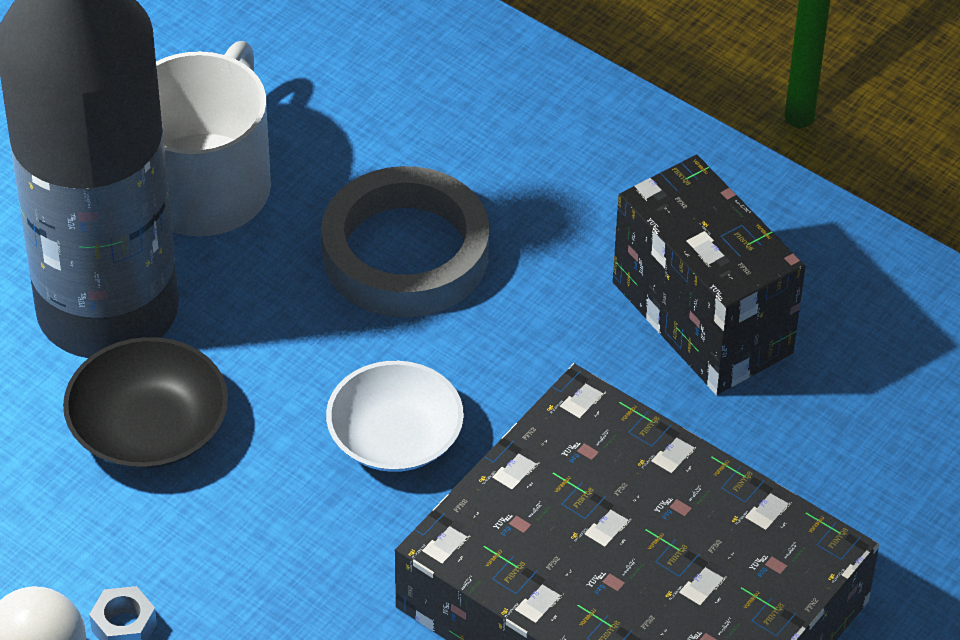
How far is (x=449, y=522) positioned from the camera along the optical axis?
178.7 centimetres

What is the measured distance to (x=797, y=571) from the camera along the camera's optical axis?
176.8cm

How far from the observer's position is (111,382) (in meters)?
1.91

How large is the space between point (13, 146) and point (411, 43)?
14.58 inches

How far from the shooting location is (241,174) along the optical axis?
1.97 m

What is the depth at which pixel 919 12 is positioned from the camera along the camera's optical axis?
119.48 inches

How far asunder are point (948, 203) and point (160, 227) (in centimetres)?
117.4

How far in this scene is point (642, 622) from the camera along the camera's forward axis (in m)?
1.75

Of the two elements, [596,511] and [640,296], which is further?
[640,296]

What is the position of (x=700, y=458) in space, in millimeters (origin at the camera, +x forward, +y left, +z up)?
(1817, -126, -79)

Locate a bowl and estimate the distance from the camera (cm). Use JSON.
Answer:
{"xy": [394, 415], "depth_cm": 190.3}

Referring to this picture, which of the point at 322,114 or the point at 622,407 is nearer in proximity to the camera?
the point at 622,407

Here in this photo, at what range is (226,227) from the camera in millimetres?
1997

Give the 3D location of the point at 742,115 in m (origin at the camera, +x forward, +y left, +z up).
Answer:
(2.946, -0.243, 0.189)

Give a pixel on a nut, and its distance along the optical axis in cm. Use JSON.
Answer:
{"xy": [120, 605], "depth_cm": 180.9}

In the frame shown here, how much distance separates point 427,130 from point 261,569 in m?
0.36

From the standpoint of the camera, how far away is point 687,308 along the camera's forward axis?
1901mm

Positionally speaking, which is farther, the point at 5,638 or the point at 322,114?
the point at 322,114

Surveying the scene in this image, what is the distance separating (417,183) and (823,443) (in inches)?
12.08
